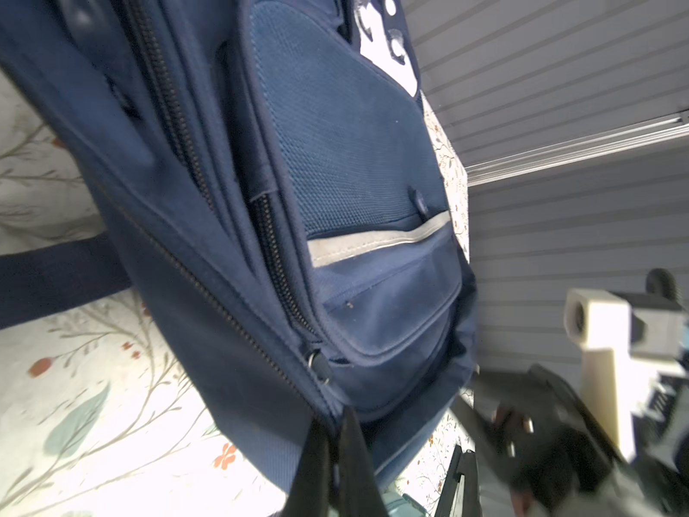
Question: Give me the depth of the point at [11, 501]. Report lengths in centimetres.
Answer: 11.1 cm

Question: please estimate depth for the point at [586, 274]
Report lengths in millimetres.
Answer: 654 mm

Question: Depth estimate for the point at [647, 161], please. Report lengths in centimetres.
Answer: 64.1 cm

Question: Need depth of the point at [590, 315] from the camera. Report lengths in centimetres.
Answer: 18.4 cm

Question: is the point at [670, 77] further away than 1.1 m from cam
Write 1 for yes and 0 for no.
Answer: 0

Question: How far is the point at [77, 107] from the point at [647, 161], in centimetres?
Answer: 92.1 cm

